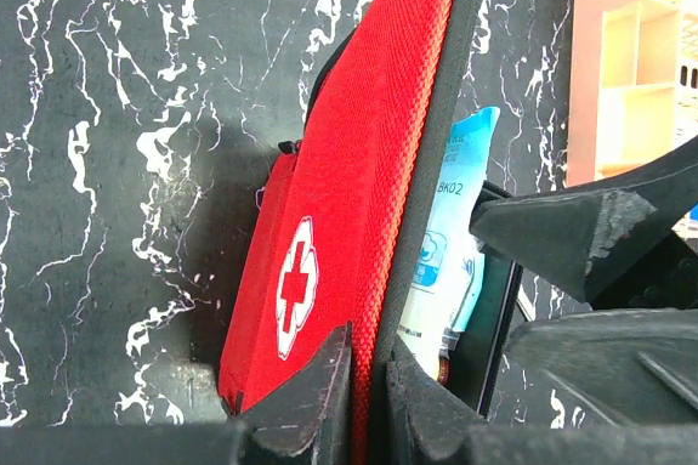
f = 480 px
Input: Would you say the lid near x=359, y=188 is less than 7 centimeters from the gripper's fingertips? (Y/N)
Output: Y.
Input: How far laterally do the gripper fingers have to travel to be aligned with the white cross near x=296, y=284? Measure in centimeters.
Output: 3 centimeters to the left.
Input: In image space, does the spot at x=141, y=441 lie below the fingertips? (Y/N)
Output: Y.
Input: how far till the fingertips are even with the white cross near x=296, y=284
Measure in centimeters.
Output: 3 centimeters.
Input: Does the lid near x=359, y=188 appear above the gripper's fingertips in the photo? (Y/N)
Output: Y.
